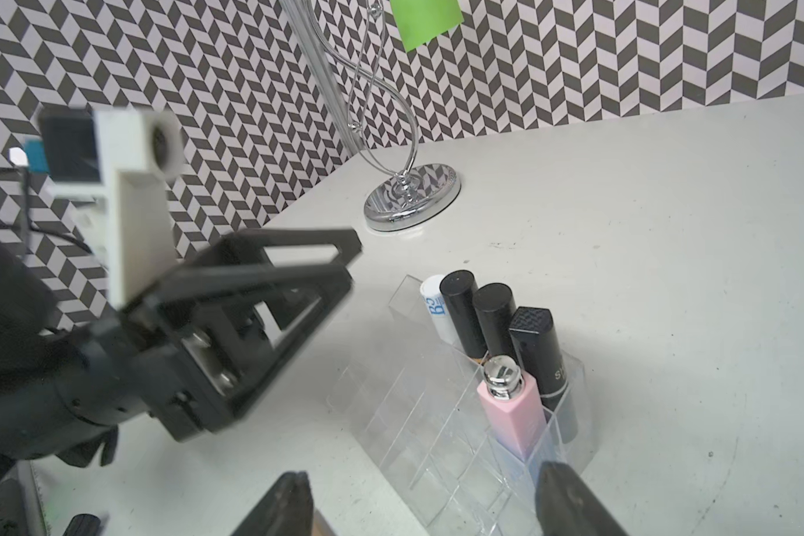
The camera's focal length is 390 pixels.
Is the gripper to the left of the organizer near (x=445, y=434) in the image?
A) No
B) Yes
B
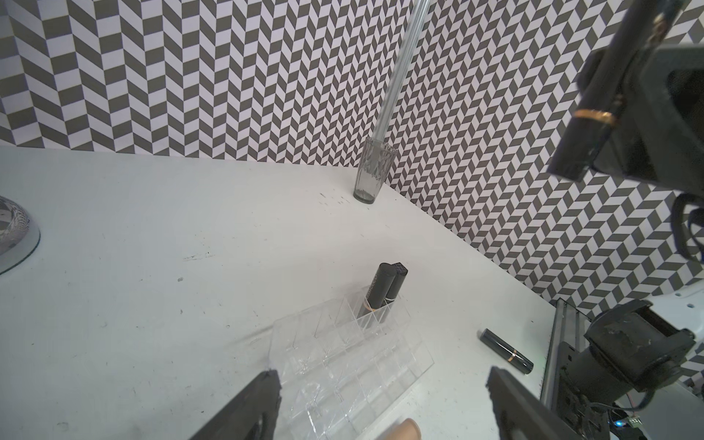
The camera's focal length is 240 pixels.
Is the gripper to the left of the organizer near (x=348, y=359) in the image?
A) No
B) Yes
A
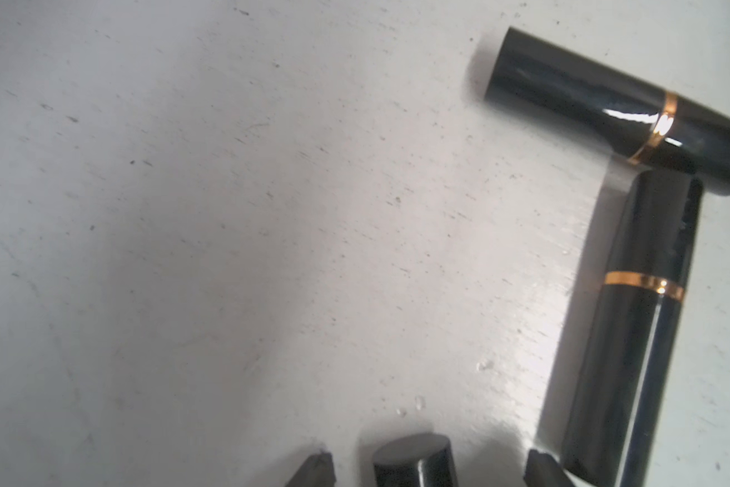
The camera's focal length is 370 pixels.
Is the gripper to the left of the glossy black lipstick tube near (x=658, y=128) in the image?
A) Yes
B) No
A
